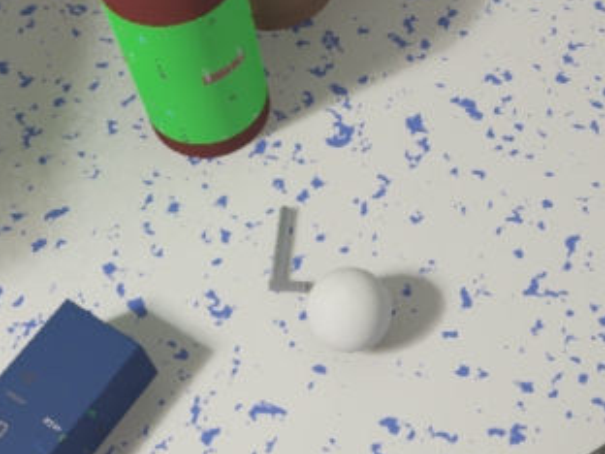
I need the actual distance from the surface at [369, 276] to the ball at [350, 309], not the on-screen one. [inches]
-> 0.9 inches
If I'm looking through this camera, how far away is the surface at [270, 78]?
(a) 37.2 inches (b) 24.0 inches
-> b
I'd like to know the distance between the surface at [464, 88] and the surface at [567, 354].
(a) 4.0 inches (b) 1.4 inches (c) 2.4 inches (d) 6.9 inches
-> d
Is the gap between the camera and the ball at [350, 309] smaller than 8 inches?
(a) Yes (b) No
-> b
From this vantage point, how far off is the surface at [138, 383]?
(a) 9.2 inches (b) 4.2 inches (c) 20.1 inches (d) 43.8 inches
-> c
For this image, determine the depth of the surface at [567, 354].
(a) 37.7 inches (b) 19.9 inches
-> b
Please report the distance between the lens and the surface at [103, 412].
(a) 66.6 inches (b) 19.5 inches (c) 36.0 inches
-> b
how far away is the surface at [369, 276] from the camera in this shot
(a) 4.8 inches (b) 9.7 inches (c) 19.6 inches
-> c
